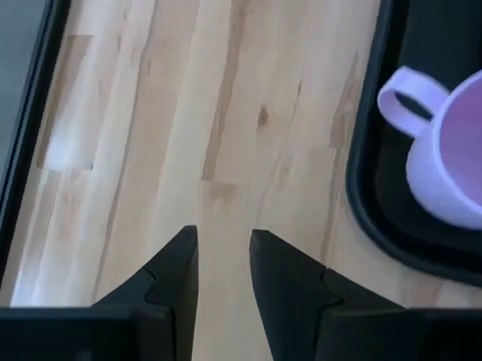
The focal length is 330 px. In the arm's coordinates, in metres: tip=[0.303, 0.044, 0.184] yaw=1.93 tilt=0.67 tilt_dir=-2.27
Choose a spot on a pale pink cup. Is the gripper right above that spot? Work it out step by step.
Pale pink cup: at (467, 201)
Spot straight below the gripper: (286, 252)
Error right in the picture ~ 0.100 m
Error up in the picture ~ 0.021 m
Picture right, in the arm's axes = (cos(yaw), sin(yaw)) = (cos(1.93), sin(1.93)) = (-0.352, 0.936)
Picture up, in the arm's axes = (-sin(yaw), cos(yaw)) = (-0.936, -0.352)
Move = error right * picture right + error up * picture up = 0.100 * (-0.352, 0.936) + 0.021 * (-0.936, -0.352) = (-0.055, 0.086) m
Goal = tip + move = (0.303, 0.044) + (-0.055, 0.086) = (0.248, 0.130) m
Length of the move = sqrt((-0.055)**2 + 0.086**2) = 0.102 m
Lined up (within 0.02 m)? 0.102 >= 0.02, so no
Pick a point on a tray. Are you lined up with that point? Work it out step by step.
Tray: at (434, 34)
Spot straight below the gripper: (286, 252)
Error right in the picture ~ 0.127 m
Error up in the picture ~ 0.168 m
Picture right, in the arm's axes = (cos(yaw), sin(yaw)) = (cos(1.93), sin(1.93)) = (-0.352, 0.936)
Picture up, in the arm's axes = (-sin(yaw), cos(yaw)) = (-0.936, -0.352)
Move = error right * picture right + error up * picture up = 0.127 * (-0.352, 0.936) + 0.168 * (-0.936, -0.352) = (-0.202, 0.060) m
Goal = tip + move = (0.303, 0.044) + (-0.202, 0.060) = (0.101, 0.104) m
Length of the move = sqrt((-0.202)**2 + 0.060**2) = 0.211 m
Lined up (within 0.02 m)? 0.211 >= 0.02, so no
